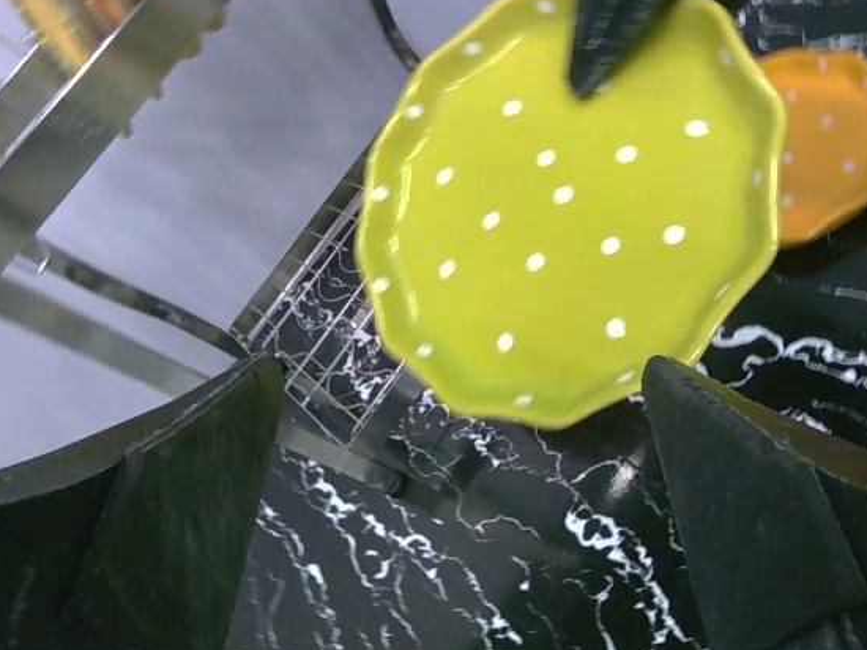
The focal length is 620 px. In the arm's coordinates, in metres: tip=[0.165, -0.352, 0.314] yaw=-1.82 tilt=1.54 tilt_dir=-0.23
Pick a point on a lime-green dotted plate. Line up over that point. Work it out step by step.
Lime-green dotted plate: at (554, 239)
Where the gripper would land: (735, 609)
Gap right in the image ≈ -0.002 m
Gap up in the image ≈ 0.107 m
Image right, in the arm's axes = (cos(yaw), sin(yaw)) = (cos(-1.82), sin(-1.82)) = (-0.247, -0.969)
Image up, in the arm's axes = (-sin(yaw), cos(yaw)) = (0.969, -0.247)
Move = gap right × image right + gap up × image up = -0.002 × (-0.247, -0.969) + 0.107 × (0.969, -0.247) = (0.104, -0.024) m
Goal = tip + move = (0.165, -0.352) + (0.104, -0.024) = (0.269, -0.376) m
Length of the move = √(0.104² + (-0.024)²) = 0.107 m
Lined up before moving (within 0.02 m)? 0.107 ≥ 0.02, so no
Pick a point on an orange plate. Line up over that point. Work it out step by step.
Orange plate: at (850, 133)
Where the gripper would land: (735, 609)
Gap right in the image ≈ 0.163 m
Gap up in the image ≈ 0.304 m
Image right, in the arm's axes = (cos(yaw), sin(yaw)) = (cos(-1.82), sin(-1.82)) = (-0.247, -0.969)
Image up, in the arm's axes = (-sin(yaw), cos(yaw)) = (0.969, -0.247)
Move = gap right × image right + gap up × image up = 0.163 × (-0.247, -0.969) + 0.304 × (0.969, -0.247) = (0.254, -0.233) m
Goal = tip + move = (0.165, -0.352) + (0.254, -0.233) = (0.419, -0.585) m
Length of the move = √(0.254² + (-0.233)²) = 0.345 m
Lined up before moving (within 0.02 m)? 0.345 ≥ 0.02, so no
